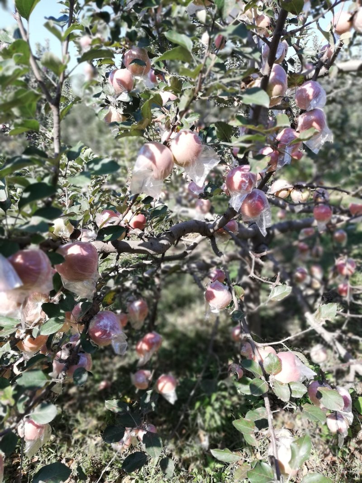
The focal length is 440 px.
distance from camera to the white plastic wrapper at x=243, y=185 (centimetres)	116
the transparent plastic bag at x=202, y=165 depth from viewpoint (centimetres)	115
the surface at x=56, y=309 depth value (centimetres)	115
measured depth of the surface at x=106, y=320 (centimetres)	131
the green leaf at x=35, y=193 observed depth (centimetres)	87
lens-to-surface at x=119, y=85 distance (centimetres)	131
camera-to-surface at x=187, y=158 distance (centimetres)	109
